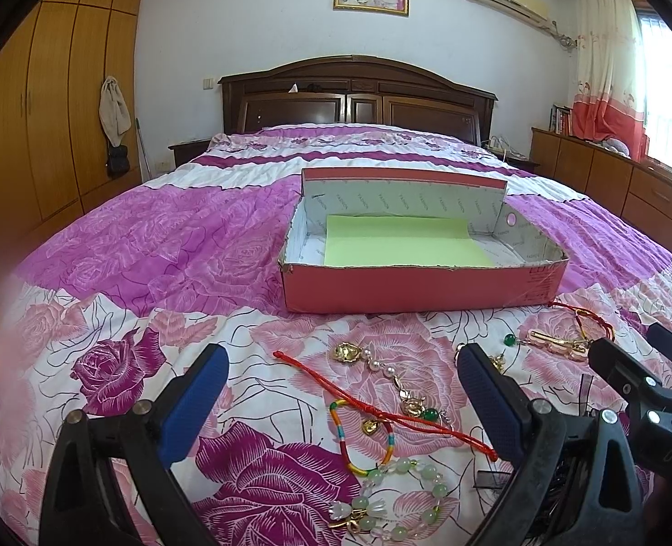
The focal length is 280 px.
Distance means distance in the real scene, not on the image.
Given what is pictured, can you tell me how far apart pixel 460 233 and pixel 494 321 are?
0.171m

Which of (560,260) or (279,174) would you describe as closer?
(560,260)

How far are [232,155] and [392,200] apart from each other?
86.7 cm

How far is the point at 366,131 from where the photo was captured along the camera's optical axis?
134.2cm

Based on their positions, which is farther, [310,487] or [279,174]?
[279,174]

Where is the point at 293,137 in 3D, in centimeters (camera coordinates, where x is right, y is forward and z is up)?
(-22.4, 133.6, 71.0)

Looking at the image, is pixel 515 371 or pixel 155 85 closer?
pixel 515 371

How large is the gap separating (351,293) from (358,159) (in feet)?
2.207

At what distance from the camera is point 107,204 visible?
451mm

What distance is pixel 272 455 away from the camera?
118 mm

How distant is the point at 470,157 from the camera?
1129 millimetres

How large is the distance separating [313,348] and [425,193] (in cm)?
24.1

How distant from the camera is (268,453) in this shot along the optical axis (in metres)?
0.119

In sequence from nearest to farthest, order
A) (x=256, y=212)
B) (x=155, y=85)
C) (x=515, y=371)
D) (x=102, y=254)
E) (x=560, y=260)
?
(x=515, y=371) < (x=560, y=260) < (x=102, y=254) < (x=256, y=212) < (x=155, y=85)

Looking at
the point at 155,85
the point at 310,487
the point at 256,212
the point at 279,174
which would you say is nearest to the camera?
the point at 310,487

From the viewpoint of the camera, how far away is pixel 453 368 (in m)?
0.177

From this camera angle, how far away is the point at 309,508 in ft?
0.310

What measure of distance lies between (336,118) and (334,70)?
378 millimetres

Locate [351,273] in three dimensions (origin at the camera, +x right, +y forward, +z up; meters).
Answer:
(0.011, 0.199, 0.000)

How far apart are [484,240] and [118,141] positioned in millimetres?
2389

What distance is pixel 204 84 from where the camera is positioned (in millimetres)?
1581

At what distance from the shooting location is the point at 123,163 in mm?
1572

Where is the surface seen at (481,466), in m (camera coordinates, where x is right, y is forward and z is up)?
(0.078, 0.109, -0.105)
